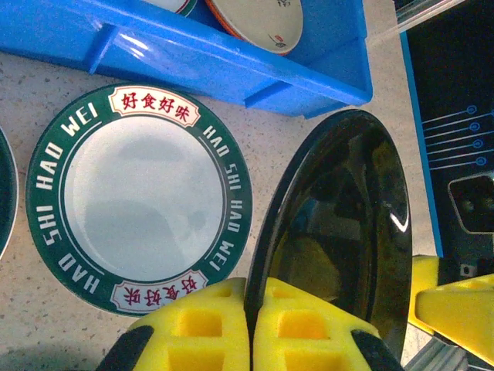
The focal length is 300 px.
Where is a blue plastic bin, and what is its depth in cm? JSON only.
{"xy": [134, 40], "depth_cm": 18.3}
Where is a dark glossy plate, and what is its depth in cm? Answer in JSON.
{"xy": [335, 239], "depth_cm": 15.7}
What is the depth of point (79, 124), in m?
0.21
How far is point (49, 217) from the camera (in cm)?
18.7
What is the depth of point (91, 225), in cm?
20.9
